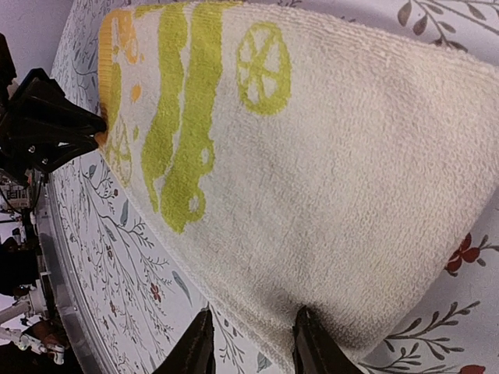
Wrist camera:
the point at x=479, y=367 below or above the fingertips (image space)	Below
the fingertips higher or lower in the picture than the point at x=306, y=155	Lower
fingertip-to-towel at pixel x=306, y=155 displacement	Right by 16 mm, up by 61 mm and forward by 16 mm
